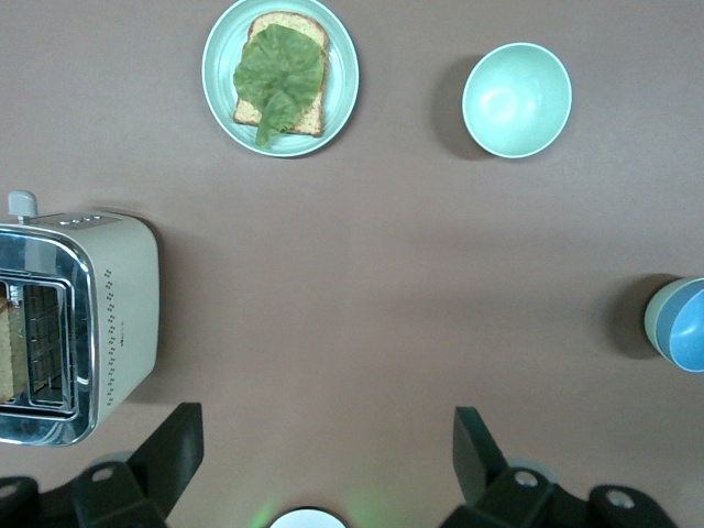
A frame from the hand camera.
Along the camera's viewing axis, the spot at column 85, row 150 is 58.3 cm out.
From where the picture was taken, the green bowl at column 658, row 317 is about 58.8 cm away.
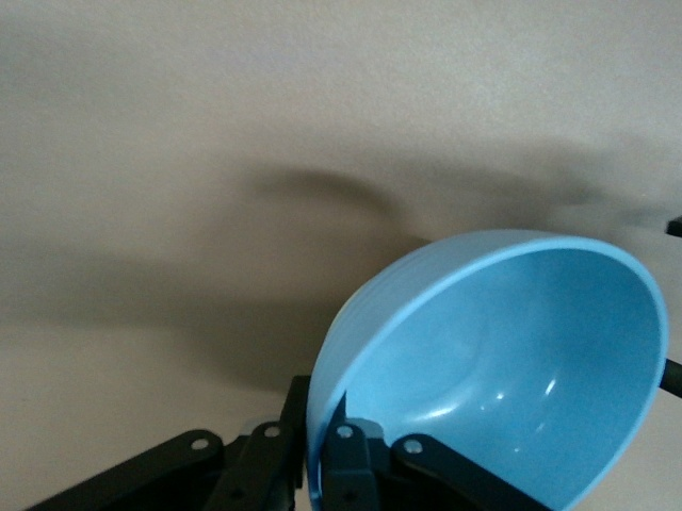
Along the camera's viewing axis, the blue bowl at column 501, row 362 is 19.3 cm out.
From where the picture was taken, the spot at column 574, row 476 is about 16.6 cm away.
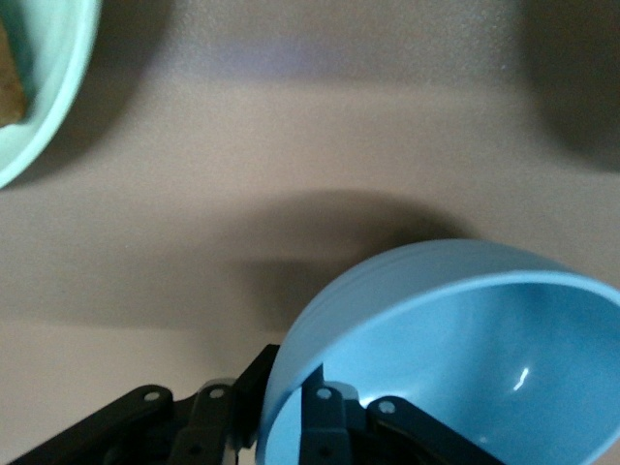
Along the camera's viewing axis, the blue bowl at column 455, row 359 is 18.5 cm out.
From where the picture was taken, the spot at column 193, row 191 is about 14.2 cm away.
